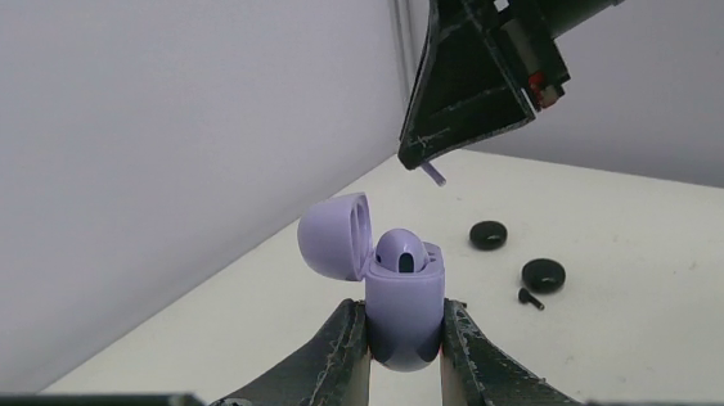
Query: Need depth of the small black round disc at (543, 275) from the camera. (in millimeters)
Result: 562 millimetres
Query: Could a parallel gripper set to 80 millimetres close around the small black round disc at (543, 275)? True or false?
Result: true
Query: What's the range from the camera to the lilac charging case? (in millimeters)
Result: 125 millimetres
